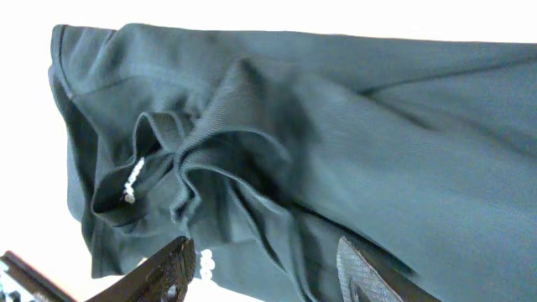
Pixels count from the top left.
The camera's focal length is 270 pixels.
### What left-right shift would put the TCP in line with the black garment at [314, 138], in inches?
right: 1.1 in

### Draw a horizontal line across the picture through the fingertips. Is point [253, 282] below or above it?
below

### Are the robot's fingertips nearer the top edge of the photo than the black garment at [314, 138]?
no

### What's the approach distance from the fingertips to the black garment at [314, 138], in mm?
around 75 mm

